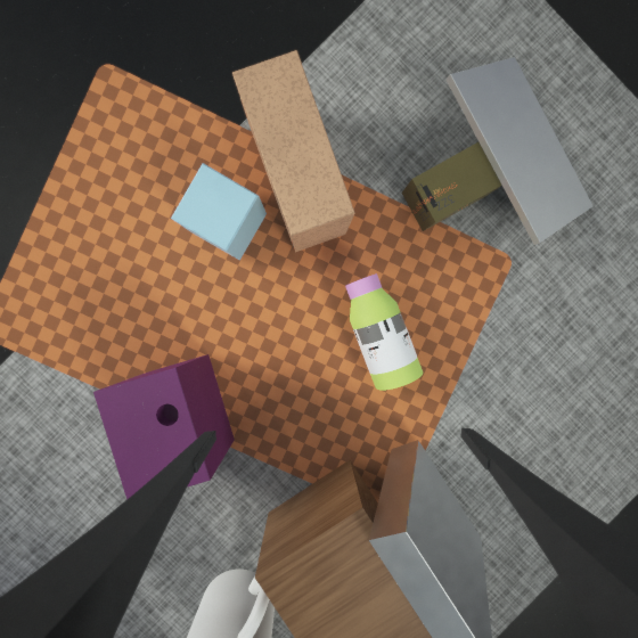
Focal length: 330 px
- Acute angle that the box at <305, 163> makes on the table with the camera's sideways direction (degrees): 70
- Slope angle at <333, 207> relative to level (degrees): 0
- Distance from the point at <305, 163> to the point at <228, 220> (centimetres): 8
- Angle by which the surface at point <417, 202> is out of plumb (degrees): 1
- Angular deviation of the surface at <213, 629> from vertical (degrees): 1
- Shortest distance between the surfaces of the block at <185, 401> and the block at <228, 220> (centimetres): 9
